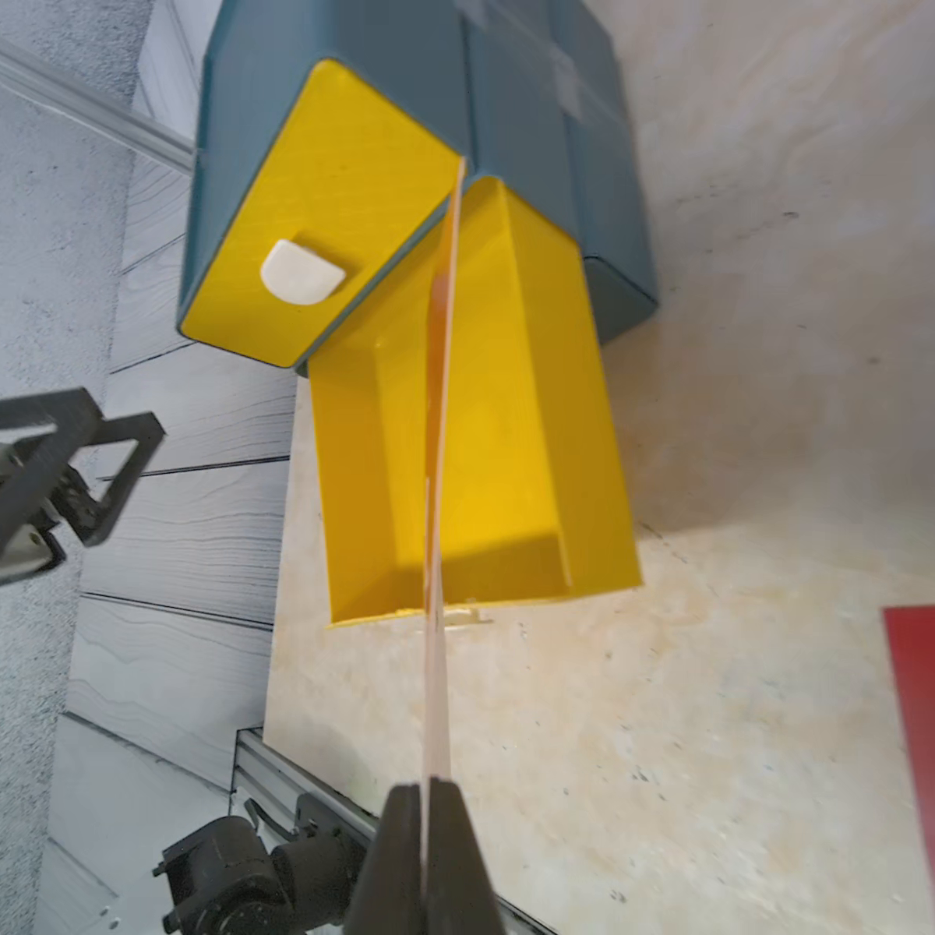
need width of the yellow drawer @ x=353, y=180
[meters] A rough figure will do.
0.07 meters wide.
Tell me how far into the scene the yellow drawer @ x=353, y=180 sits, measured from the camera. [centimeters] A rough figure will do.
Around 22 centimeters.
